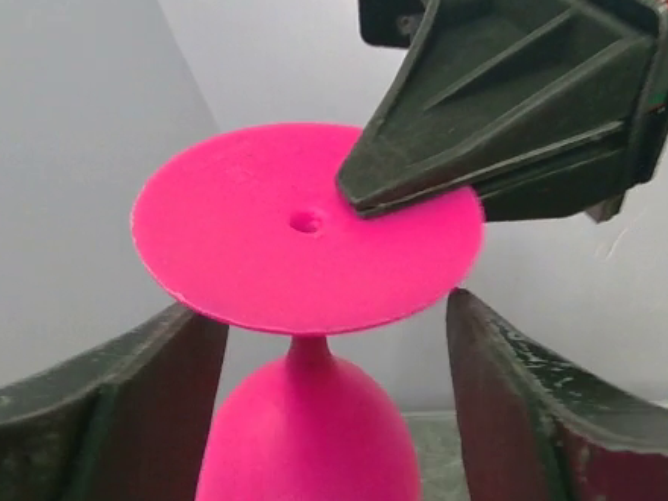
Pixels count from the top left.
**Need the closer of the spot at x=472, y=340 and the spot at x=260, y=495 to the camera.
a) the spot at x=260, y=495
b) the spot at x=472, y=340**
b

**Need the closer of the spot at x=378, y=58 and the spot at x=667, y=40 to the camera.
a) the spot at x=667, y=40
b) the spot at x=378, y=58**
a

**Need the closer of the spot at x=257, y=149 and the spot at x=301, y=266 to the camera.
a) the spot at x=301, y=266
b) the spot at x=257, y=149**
a

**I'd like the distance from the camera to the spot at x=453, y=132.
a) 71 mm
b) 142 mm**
b

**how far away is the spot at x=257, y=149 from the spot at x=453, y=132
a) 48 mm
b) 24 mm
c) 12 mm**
a

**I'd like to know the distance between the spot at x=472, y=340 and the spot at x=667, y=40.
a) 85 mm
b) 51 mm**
a

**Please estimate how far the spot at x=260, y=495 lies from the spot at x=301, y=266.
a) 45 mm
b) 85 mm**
b

